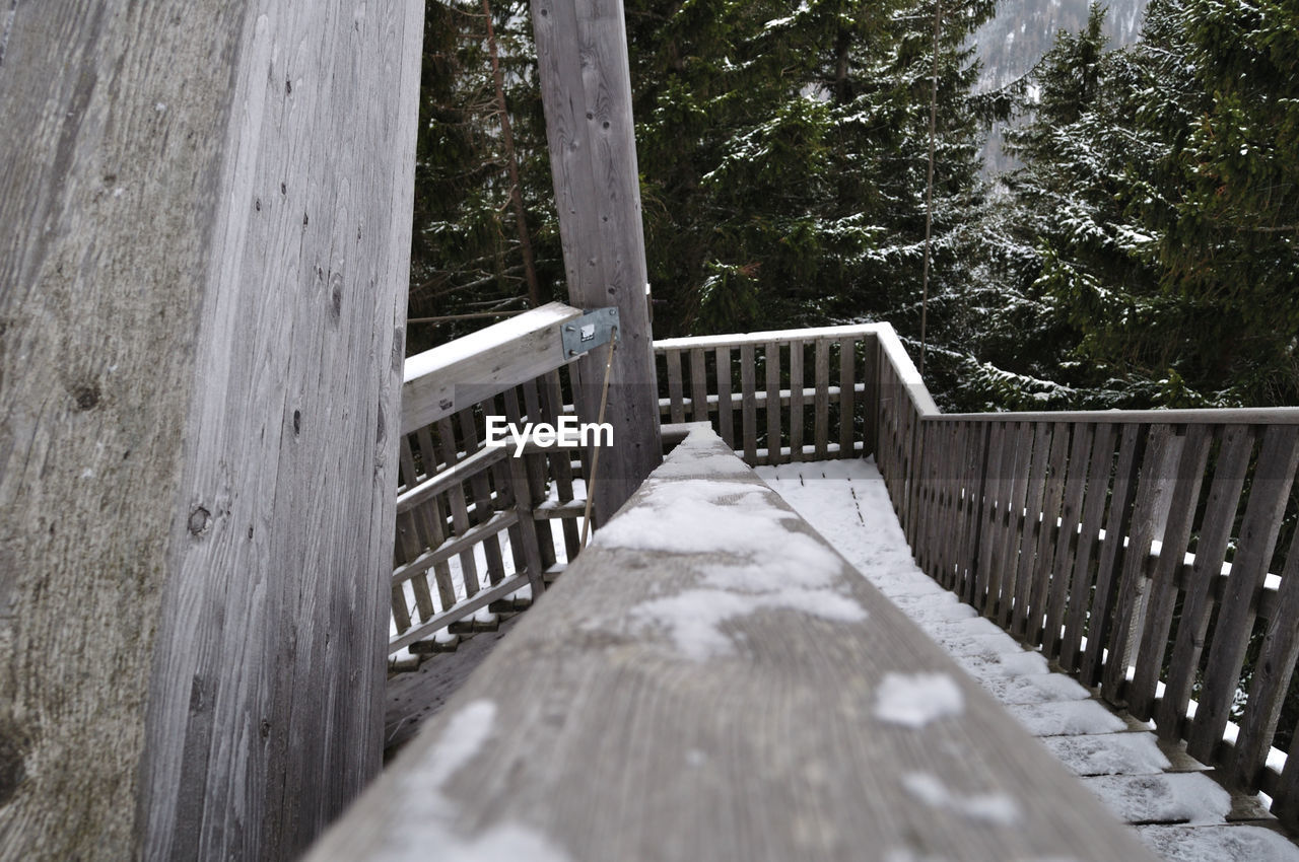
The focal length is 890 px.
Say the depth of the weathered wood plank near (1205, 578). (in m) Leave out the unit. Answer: 2.659
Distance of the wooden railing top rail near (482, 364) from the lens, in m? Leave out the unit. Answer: 2.874
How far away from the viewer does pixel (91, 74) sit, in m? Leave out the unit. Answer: 1.203
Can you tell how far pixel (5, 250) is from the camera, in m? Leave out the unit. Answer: 1.151
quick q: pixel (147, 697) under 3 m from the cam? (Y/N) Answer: Y
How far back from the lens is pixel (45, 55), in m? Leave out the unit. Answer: 1.187
